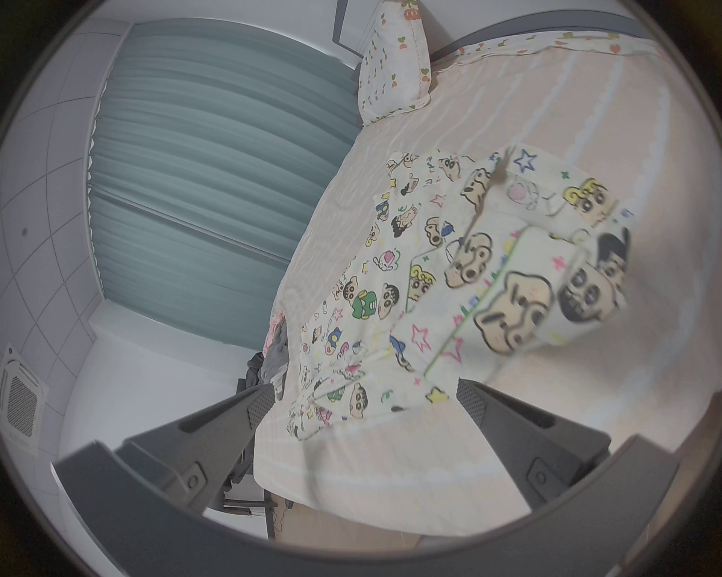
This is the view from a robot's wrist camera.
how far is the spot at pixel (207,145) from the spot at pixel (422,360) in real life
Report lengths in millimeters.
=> ~1888 mm.
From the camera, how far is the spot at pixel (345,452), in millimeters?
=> ~238 mm.
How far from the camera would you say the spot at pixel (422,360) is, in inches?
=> ~6.4 in.
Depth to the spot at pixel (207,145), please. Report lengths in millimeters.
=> ~1020 mm.
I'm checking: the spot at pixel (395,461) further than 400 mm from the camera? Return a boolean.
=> False
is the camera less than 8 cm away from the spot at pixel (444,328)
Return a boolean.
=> False
